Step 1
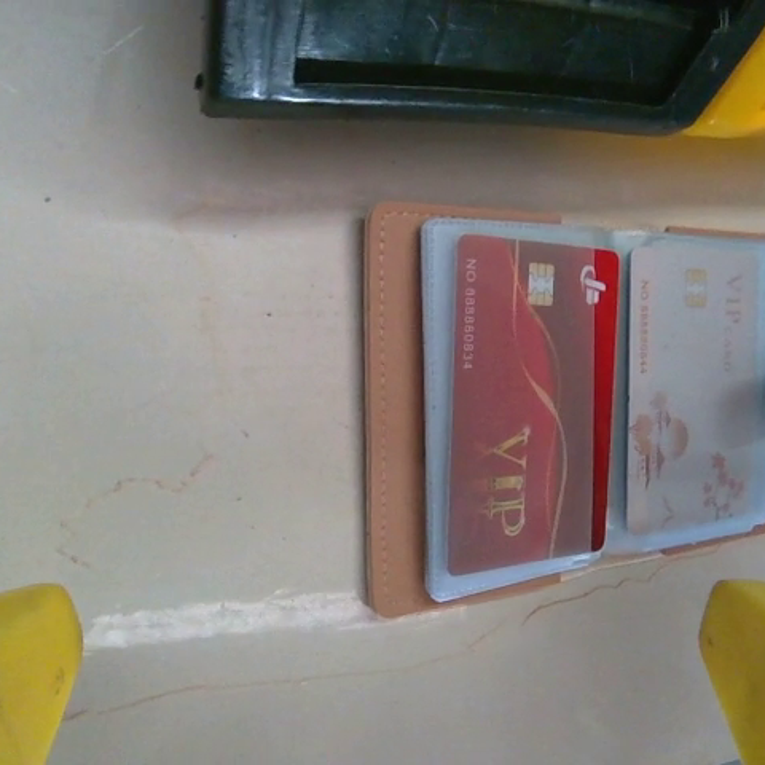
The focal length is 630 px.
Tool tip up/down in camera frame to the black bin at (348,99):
up
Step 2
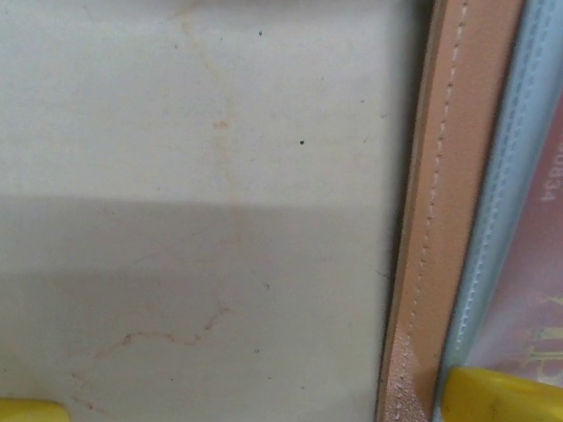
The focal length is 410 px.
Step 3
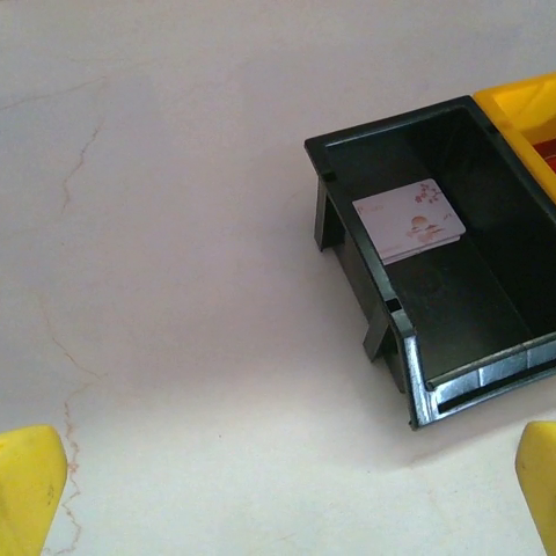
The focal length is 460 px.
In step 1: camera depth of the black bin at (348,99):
4.6 inches
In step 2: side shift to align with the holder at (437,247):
right: 1.4 inches
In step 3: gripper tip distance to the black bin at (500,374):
8.0 inches
